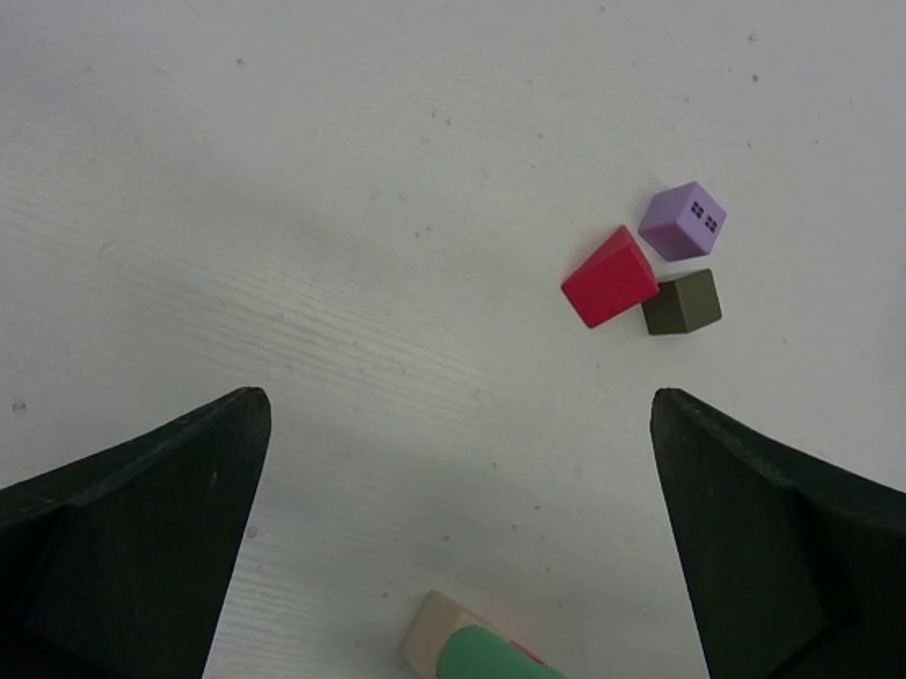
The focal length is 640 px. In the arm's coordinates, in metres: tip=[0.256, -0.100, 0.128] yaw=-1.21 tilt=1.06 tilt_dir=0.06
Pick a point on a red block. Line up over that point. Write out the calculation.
Red block: pixel (609, 278)
Spot straight below the gripper: (315, 427)
Offset right in the picture ≈ 0.140 m
Offset up in the picture ≈ 0.074 m
Picture right, in the arm's axes = (cos(yaw), sin(yaw)) = (cos(-1.21), sin(-1.21)) = (0.353, -0.936)
Picture up, in the arm's axes = (-sin(yaw), cos(yaw)) = (0.936, 0.353)
Move = offset right × picture right + offset up × picture up = 0.140 × (0.353, -0.936) + 0.074 × (0.936, 0.353) = (0.119, -0.105) m
New position = tip + move = (0.256, -0.100) + (0.119, -0.105) = (0.375, -0.205) m
Distance to move = √(0.119² + (-0.105)²) = 0.159 m
Lined up to begin with (within 0.02 m)? 0.159 ≥ 0.02, so no
